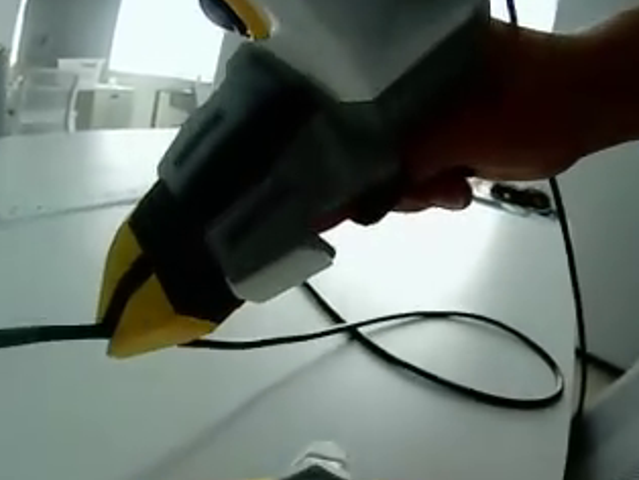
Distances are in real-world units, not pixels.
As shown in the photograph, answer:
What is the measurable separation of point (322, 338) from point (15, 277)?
275 mm

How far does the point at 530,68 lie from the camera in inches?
4.94

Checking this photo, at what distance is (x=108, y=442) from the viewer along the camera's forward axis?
19.0cm

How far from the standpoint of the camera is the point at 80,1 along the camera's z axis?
449.8 centimetres

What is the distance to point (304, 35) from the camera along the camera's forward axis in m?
0.090

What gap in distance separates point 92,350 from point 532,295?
1.858 ft

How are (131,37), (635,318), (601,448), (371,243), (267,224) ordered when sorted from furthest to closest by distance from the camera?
(131,37) → (635,318) → (371,243) → (601,448) → (267,224)

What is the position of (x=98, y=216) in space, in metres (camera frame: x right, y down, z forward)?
(-0.268, -0.035, 0.479)

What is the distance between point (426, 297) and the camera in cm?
47.4

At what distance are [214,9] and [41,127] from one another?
3.232 meters

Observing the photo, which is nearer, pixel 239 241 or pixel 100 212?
pixel 239 241

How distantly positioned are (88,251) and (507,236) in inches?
33.78

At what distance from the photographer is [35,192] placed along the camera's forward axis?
51.5 centimetres

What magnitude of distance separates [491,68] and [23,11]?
7.044 metres

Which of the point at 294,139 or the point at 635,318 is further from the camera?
the point at 635,318

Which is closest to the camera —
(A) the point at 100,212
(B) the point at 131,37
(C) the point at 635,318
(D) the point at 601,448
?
(D) the point at 601,448

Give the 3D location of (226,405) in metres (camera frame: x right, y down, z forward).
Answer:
(-0.057, 0.100, 0.244)

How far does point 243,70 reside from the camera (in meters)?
0.148

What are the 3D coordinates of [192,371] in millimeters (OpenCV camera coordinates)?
(-84, 85, 266)

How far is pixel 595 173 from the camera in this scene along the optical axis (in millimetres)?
1970

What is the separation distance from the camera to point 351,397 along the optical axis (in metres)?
0.279

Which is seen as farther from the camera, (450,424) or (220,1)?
(450,424)

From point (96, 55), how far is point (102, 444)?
5.506 meters
